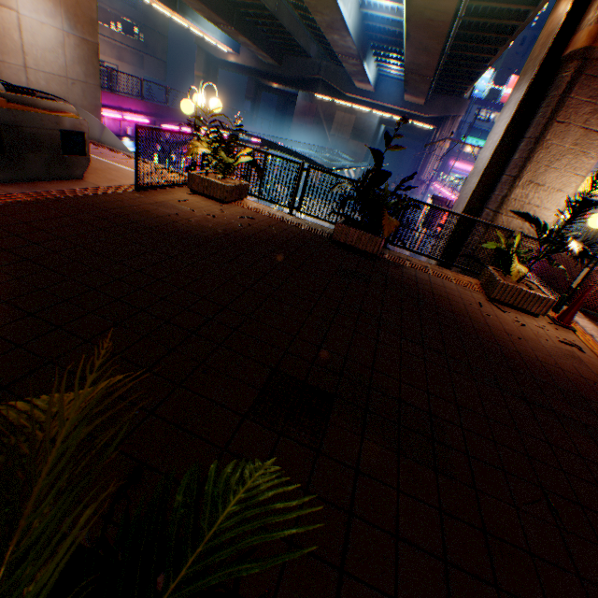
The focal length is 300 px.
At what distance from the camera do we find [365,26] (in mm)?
20406

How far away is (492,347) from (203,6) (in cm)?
2886

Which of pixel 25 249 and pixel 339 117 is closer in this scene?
pixel 25 249

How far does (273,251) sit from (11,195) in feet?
12.8

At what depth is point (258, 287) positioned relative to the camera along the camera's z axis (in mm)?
3945

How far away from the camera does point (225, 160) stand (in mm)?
6457

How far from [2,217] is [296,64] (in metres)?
39.6

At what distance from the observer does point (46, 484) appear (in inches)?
18.4

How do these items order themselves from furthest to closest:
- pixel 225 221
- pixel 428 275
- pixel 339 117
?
pixel 339 117 > pixel 428 275 > pixel 225 221

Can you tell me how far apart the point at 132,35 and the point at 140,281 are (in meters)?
54.2

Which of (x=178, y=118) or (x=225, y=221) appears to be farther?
(x=178, y=118)

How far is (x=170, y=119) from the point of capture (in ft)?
75.6

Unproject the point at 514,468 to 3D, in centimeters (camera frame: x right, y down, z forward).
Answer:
(176, 138, 244)

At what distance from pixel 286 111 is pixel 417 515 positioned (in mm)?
73869

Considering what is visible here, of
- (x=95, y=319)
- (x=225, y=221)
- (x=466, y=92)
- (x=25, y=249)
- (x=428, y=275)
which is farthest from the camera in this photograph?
(x=466, y=92)

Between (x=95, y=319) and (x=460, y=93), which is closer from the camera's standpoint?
(x=95, y=319)

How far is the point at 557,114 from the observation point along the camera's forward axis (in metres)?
6.11

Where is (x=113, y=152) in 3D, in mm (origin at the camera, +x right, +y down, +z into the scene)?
(-5307, -4184, 8555)

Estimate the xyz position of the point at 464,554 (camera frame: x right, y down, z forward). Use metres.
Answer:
(0.99, 1.52, 1.78)

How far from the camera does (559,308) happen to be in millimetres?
6281

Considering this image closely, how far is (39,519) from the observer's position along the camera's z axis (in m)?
0.59

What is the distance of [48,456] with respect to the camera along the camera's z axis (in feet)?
1.58

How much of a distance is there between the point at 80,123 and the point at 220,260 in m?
3.96
